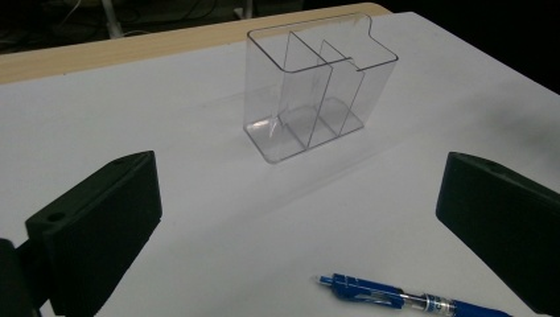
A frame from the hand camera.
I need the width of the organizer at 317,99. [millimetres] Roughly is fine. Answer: 137 mm
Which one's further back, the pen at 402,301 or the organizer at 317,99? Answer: the organizer
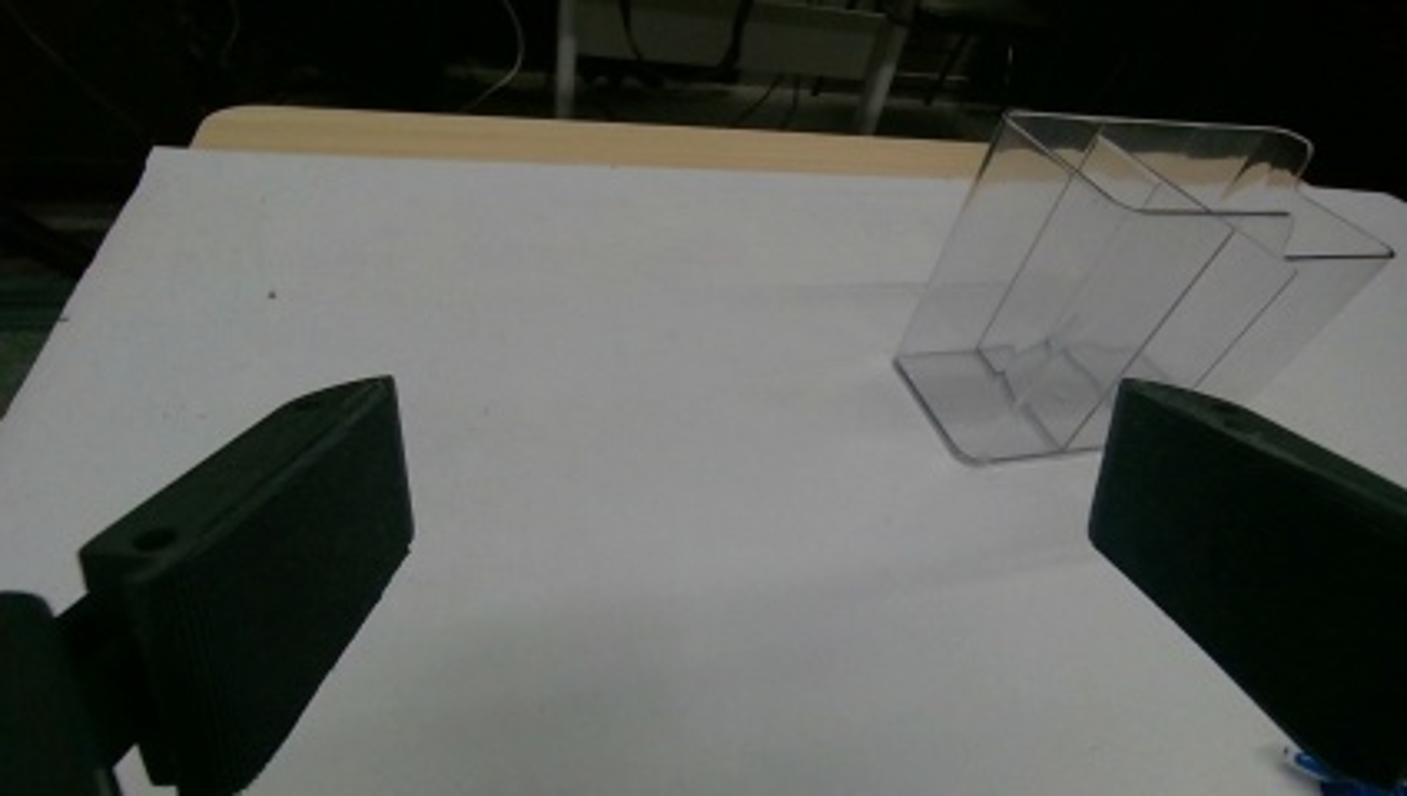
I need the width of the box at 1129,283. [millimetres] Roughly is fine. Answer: 112 mm
